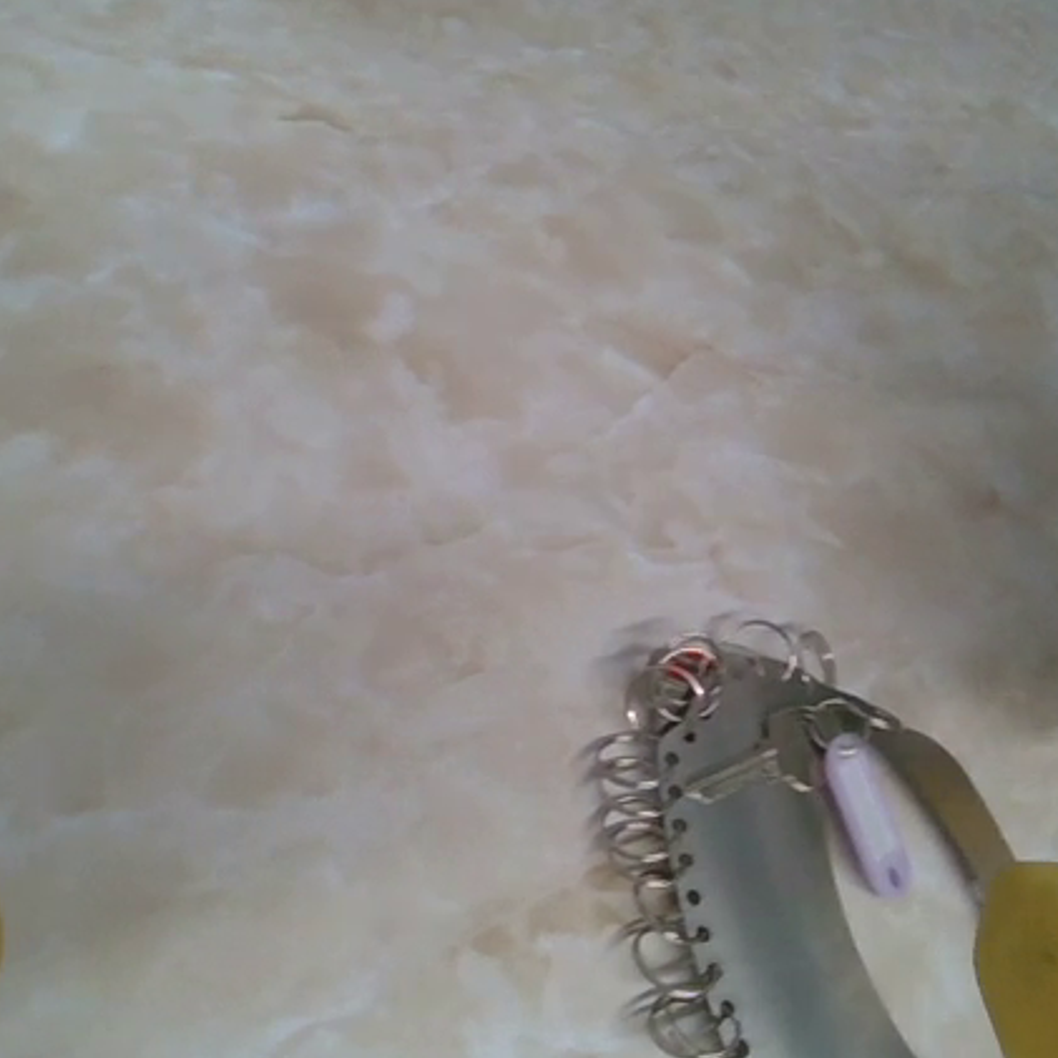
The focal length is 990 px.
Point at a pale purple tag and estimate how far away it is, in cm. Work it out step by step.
Position in the image: (853, 775)
Edge pixels: (837, 737), (895, 895)
Apparent size = sqrt((895 - 837)^2 + (895 - 737)^2) = 168 px
Physical size: about 4.9 cm
Distance from the camera = focal length * physical size / apparent size = 990 * 4.9 / 168 = 28.9 cm
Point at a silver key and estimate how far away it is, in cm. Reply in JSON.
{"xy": [785, 755], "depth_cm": 30.7}
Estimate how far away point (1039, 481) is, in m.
0.405
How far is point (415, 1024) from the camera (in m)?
0.241
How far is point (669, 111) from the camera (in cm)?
46.6
